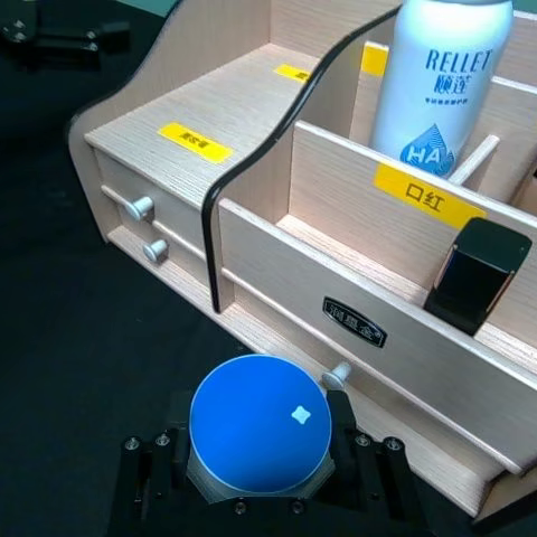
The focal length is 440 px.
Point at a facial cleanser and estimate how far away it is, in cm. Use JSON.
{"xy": [443, 78], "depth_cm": 17.2}
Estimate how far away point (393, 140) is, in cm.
20.3
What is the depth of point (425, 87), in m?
0.177
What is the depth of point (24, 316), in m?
0.277
